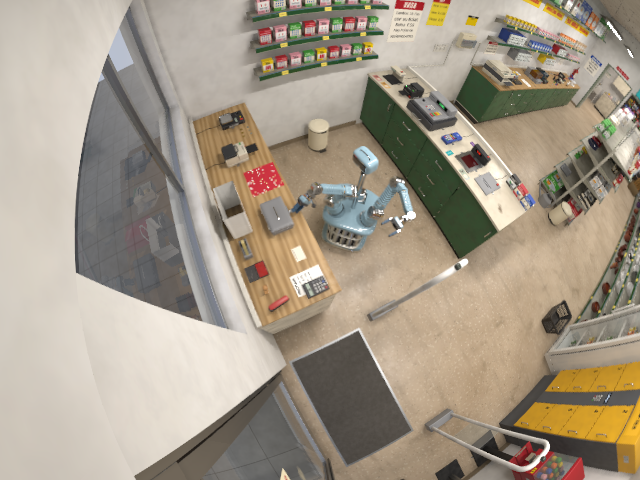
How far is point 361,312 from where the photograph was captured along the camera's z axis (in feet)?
8.354

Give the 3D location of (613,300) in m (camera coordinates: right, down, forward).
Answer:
(4.252, 0.877, 2.127)

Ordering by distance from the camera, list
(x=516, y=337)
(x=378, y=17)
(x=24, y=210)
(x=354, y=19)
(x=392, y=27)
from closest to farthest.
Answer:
(x=24, y=210) < (x=354, y=19) < (x=378, y=17) < (x=392, y=27) < (x=516, y=337)

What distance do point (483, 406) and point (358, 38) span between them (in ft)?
13.646

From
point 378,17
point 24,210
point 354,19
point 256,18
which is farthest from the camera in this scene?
point 378,17

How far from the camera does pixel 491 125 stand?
3.867 meters

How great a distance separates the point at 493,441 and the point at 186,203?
3.710 meters

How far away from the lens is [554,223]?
10.086 ft

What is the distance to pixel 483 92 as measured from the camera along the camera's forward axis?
3293mm

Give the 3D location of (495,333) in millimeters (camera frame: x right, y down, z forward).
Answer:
(1998, 1064, 2479)

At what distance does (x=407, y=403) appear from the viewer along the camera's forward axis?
2.194 m

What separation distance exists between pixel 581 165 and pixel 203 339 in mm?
4893

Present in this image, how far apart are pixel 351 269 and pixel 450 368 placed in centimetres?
150.3

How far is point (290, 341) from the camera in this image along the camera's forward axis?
2405 millimetres

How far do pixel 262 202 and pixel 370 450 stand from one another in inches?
97.42

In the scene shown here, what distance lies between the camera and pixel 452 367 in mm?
2337

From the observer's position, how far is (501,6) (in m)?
2.122

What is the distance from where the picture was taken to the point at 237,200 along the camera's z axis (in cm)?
190.2

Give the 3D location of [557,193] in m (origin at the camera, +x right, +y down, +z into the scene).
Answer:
(4.015, -0.786, 3.242)

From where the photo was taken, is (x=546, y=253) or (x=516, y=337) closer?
(x=516, y=337)

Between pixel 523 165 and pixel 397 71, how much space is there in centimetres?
284.0

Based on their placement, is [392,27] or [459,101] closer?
[392,27]

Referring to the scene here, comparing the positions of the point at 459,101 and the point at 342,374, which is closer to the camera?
the point at 342,374
